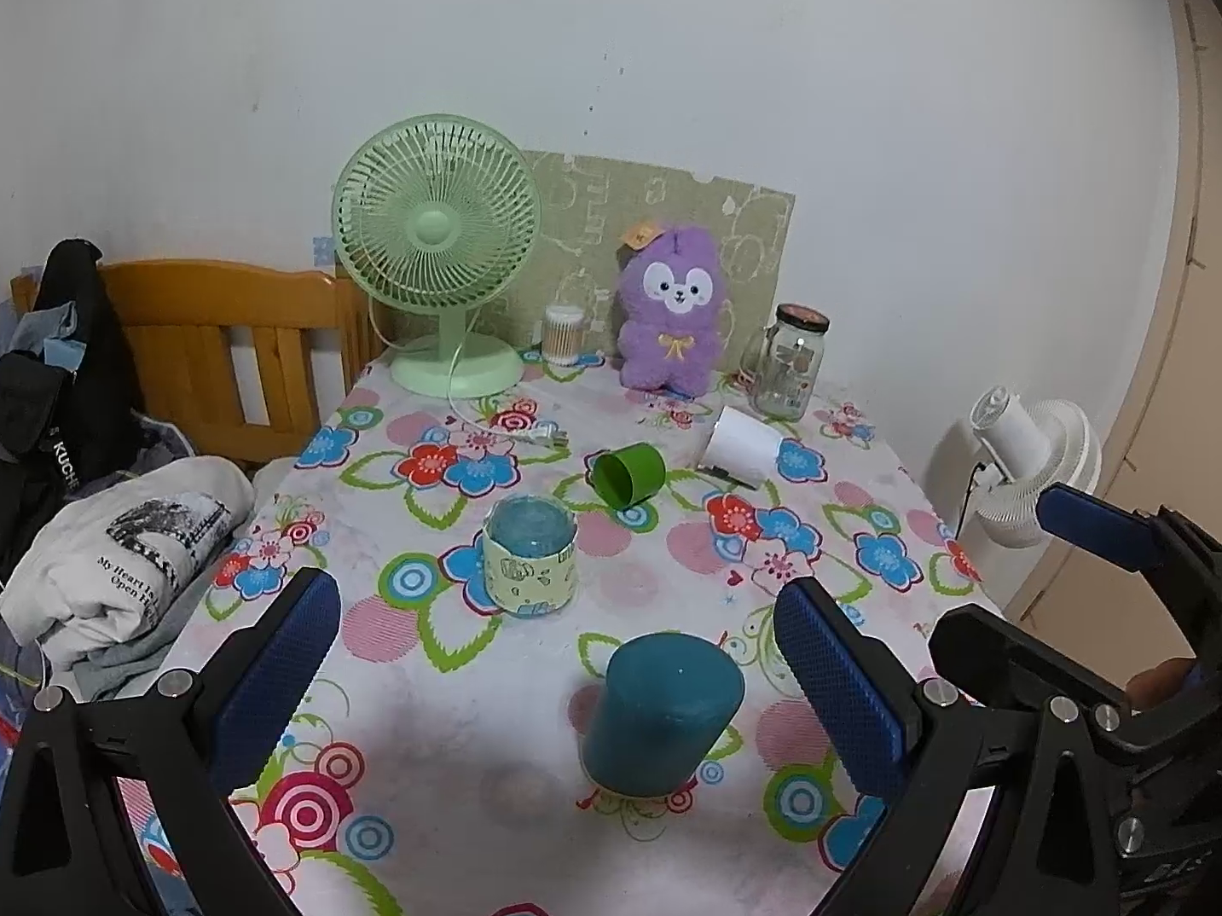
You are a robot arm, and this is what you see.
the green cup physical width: 7.1 cm
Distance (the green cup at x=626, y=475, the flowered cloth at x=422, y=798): 33.8 cm
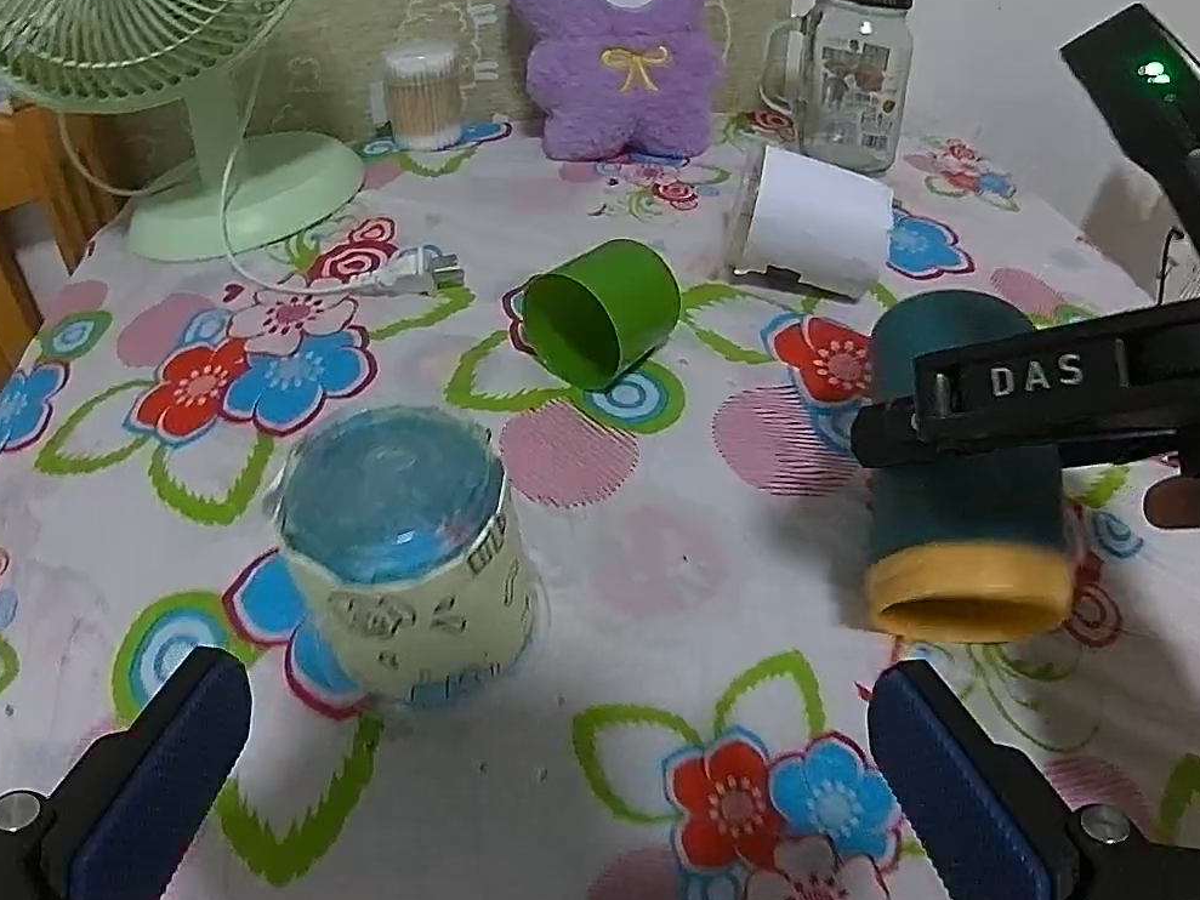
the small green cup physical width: 4.9 cm
